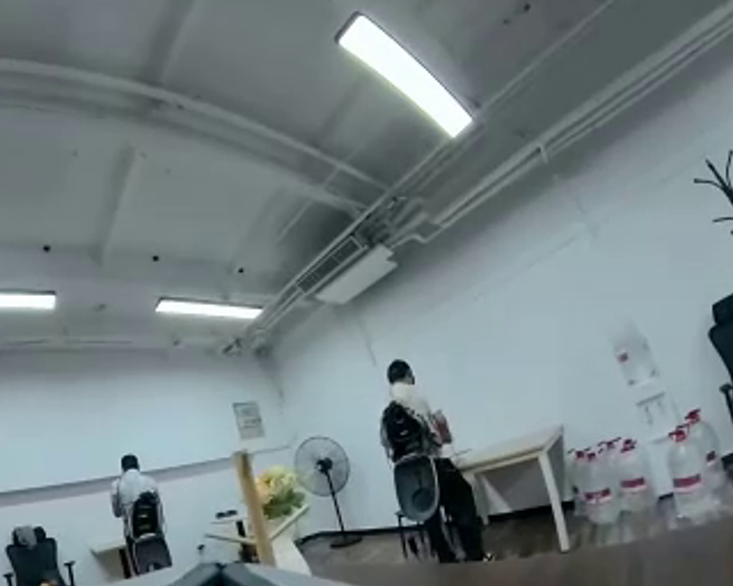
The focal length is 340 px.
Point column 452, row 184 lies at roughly 3567 mm from the camera.
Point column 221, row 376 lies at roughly 4232 mm from the camera.
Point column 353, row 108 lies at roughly 2884 mm from the camera.
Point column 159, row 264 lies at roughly 3043 mm from the camera.
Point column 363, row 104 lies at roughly 2889 mm from the camera.
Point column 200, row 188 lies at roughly 2675 mm from the camera.
